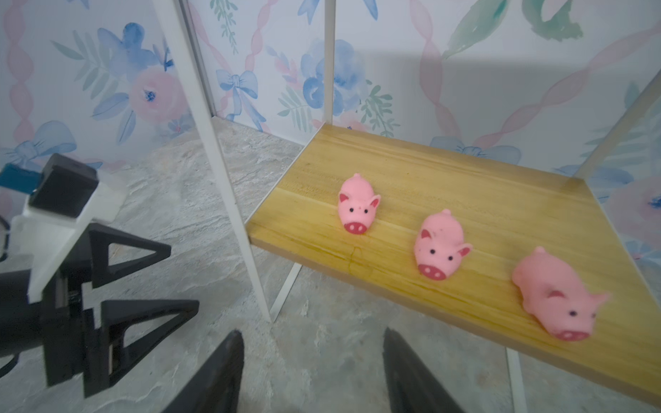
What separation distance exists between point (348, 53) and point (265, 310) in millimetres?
444

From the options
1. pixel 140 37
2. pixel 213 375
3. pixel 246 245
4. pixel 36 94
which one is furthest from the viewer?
pixel 140 37

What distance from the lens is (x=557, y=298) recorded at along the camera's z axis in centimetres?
14.6

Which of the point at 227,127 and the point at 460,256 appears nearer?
the point at 460,256

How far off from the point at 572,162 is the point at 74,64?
894 millimetres

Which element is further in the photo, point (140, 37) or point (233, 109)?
point (233, 109)

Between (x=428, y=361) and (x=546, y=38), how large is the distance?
0.421 m

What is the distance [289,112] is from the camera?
1.961ft

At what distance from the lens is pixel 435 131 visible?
1.547ft

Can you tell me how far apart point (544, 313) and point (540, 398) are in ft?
0.689

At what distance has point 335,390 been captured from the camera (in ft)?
0.862

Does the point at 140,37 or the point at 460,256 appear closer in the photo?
the point at 460,256

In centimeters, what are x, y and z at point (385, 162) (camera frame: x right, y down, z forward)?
(6.0, -4.7, 27.3)

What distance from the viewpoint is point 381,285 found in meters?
0.170

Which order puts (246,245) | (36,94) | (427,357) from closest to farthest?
(246,245), (427,357), (36,94)

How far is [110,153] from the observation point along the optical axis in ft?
1.716

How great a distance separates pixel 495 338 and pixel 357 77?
1.490 ft

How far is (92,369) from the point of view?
0.517 feet

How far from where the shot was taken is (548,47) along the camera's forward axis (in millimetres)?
348

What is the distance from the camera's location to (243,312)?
0.311 metres

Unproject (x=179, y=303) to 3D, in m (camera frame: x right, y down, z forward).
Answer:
(-0.137, 0.082, 0.207)

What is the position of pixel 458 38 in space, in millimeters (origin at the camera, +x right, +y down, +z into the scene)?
(194, -240, 381)

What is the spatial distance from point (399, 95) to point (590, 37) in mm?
239
